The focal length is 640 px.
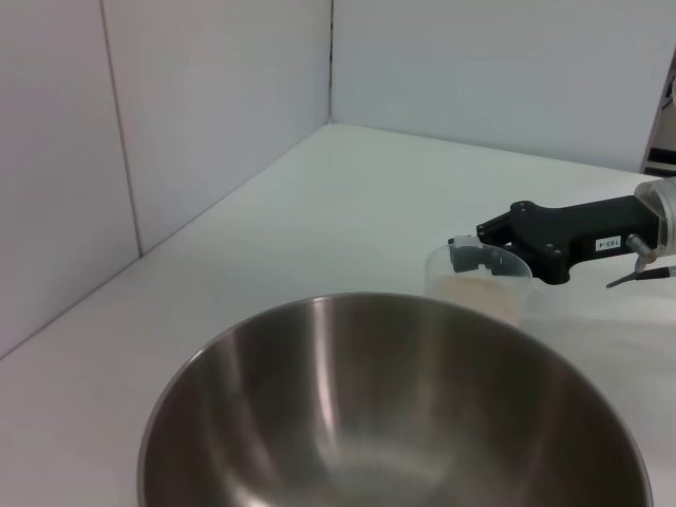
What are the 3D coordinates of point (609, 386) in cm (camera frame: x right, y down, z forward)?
(19.5, 9.1, 45.3)

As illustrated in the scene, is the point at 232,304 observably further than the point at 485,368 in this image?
Yes

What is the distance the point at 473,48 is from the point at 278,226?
33.2cm

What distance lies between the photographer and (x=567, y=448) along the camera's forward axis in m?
0.33

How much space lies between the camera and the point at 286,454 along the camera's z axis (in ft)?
1.23

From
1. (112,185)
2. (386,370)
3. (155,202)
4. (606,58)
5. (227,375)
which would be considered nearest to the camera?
(227,375)

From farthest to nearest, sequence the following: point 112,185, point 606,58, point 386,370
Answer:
point 606,58, point 112,185, point 386,370

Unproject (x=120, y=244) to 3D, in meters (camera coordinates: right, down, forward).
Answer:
(-0.179, -0.010, 0.552)

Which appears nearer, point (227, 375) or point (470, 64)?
point (227, 375)

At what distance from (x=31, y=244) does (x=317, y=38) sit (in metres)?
0.46

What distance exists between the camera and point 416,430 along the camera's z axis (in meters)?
0.39

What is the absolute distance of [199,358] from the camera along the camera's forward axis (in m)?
0.33

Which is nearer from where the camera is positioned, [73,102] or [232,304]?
[73,102]

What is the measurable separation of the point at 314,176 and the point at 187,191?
16.7cm

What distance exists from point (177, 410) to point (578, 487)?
7.76 inches

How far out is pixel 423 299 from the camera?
1.260 feet

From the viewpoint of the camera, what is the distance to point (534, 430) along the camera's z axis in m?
0.35

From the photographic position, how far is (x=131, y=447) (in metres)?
0.40

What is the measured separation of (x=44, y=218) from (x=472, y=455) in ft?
1.10

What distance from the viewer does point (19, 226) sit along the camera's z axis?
44.9 cm

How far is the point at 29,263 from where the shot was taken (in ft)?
1.53

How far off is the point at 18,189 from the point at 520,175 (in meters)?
0.53

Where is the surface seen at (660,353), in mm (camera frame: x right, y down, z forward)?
(245, 72, 483)
